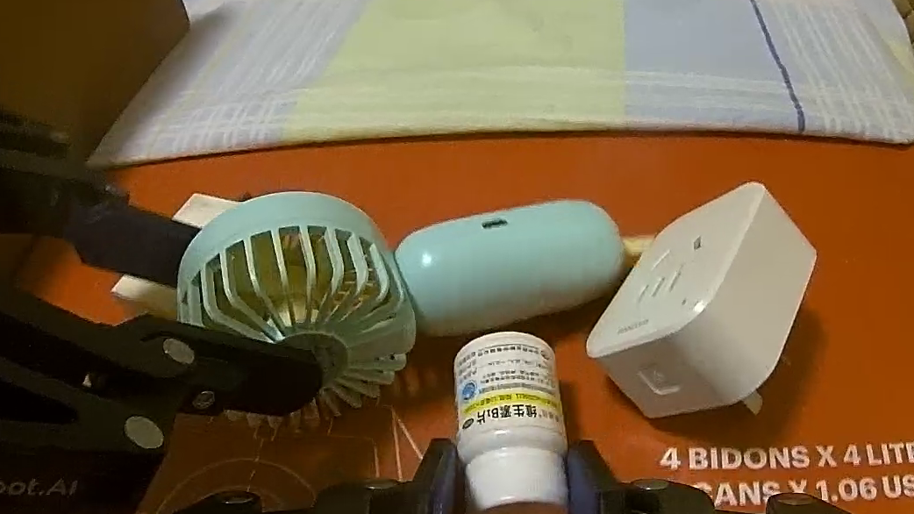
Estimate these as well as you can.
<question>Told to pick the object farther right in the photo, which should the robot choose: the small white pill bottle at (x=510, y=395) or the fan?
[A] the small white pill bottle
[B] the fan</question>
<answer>A</answer>
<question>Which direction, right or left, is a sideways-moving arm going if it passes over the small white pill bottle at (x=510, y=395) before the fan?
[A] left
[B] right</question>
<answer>A</answer>
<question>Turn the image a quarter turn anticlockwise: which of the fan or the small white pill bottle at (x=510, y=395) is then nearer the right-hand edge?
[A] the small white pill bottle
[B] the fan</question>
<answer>A</answer>
